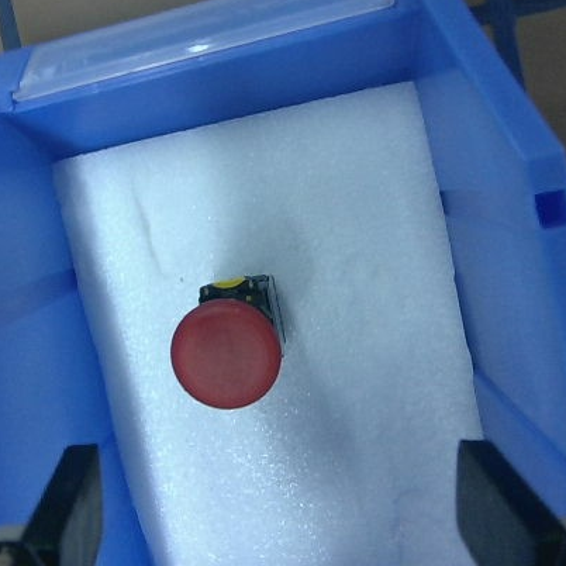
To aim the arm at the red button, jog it 1.2cm left and 1.0cm up.
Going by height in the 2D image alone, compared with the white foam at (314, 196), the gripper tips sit lower.
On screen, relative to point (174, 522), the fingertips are higher.
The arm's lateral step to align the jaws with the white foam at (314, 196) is 2.7cm right.
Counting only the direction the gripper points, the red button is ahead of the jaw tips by 6.2cm.
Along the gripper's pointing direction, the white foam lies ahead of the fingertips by 13.9cm.
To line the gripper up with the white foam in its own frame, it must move 5.7cm up.
